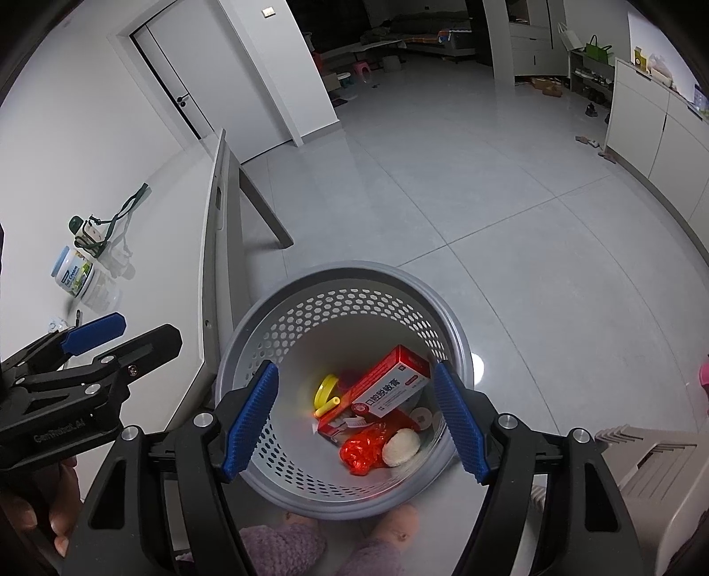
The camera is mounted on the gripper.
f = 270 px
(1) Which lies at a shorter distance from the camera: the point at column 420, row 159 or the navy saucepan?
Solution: can't see any navy saucepan
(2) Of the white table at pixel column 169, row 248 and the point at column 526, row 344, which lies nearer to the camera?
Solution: the white table at pixel column 169, row 248
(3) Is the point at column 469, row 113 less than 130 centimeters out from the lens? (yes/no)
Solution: no
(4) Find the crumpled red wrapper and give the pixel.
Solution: column 361, row 450
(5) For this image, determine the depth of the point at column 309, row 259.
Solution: 135.2 centimeters
